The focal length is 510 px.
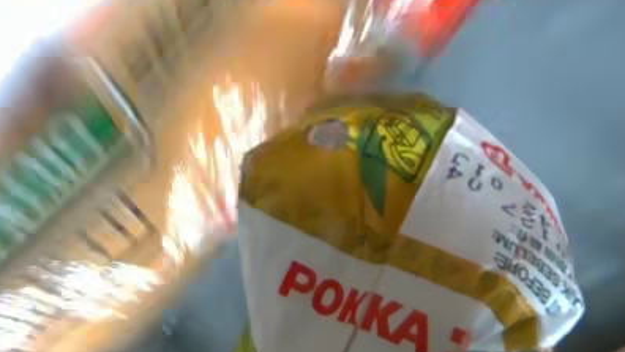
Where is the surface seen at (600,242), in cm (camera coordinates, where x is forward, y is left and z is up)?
(17.3, -9.9, -2.3)

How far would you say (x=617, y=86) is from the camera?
159 mm

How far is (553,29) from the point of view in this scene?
0.154m

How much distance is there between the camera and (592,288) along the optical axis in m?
0.177

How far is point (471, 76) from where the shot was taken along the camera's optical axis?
0.519 feet

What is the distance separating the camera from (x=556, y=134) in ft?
0.537

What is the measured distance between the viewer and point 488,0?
5.96 inches

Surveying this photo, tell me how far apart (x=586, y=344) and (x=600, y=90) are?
88 mm

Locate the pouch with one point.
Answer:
[395,270]

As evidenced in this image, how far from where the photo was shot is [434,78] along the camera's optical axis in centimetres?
15.8

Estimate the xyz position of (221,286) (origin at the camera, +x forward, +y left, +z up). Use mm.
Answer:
(179, 32, -39)

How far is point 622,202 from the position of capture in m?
0.170

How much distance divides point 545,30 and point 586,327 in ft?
0.345

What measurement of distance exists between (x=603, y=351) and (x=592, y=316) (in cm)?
1.3

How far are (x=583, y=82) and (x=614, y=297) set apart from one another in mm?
77
